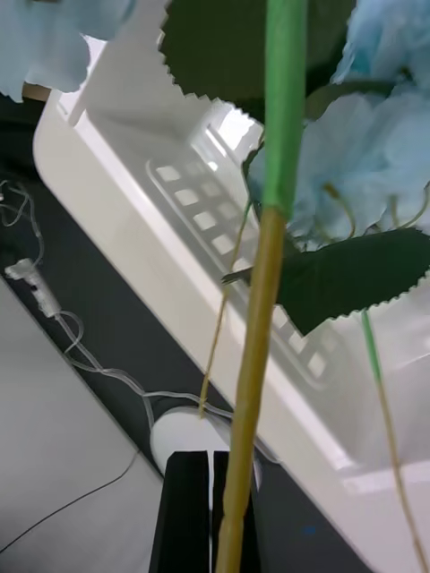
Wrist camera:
<question>how much farther is the spot at (107, 477) compared to the spot at (202, 119)</question>
<answer>128 centimetres</answer>
<question>how far is the spot at (150, 529) from the spot at (202, 119) in real life</question>
<answer>181 centimetres</answer>
<question>Tell me how far it is between the spot at (78, 348) and the spot at (47, 300).</question>
<answer>30 centimetres</answer>
<question>The spot at (47, 300) is how far from the camera?</question>
<answer>181 centimetres</answer>
